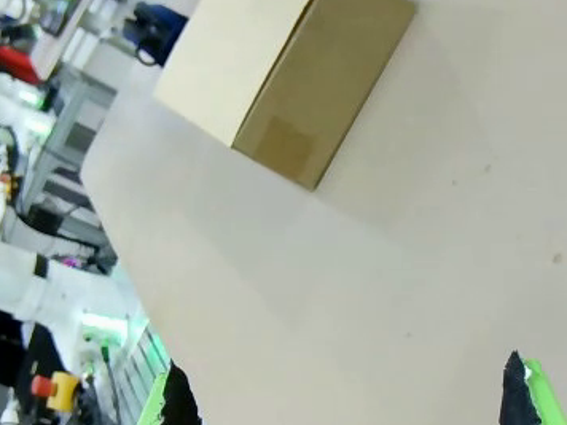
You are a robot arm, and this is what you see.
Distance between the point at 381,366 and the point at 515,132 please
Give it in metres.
0.173 metres
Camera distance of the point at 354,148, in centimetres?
46.7 centimetres
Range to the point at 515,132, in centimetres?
34.4 centimetres
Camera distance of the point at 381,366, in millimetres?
363 millimetres
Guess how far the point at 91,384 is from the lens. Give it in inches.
38.2 inches
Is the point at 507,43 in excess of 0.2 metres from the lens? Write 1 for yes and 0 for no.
1
